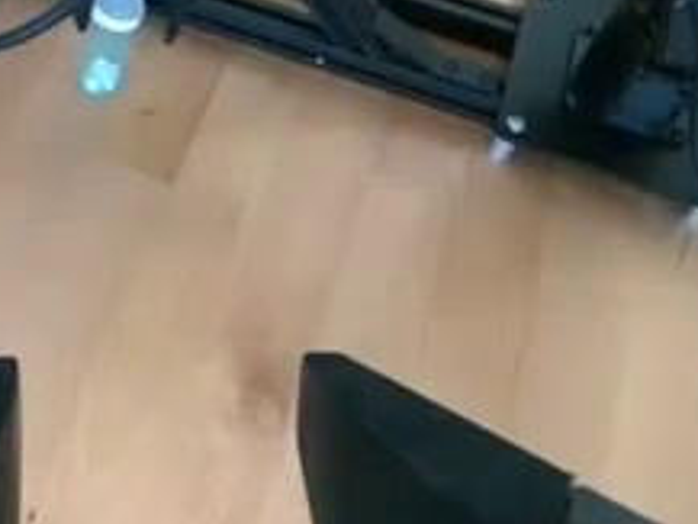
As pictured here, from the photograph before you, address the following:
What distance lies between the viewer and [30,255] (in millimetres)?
502

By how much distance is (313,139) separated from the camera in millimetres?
581

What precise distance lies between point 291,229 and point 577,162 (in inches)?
6.30

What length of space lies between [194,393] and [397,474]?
408 millimetres

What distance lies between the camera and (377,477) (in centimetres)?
9.4

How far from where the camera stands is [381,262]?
55.1 centimetres

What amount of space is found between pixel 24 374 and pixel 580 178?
322 mm

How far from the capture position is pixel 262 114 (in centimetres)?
58.2

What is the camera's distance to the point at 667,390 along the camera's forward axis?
55.4 cm

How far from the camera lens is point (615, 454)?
52.9 cm

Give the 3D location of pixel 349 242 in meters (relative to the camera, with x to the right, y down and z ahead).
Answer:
(-0.003, -0.010, 0.551)

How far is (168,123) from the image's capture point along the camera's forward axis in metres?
0.563

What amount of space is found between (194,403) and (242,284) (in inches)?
2.74

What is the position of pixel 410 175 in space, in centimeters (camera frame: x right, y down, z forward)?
(3.0, -4.8, 58.4)

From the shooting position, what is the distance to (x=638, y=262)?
589mm

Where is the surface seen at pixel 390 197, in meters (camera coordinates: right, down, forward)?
(0.019, -0.035, 0.573)
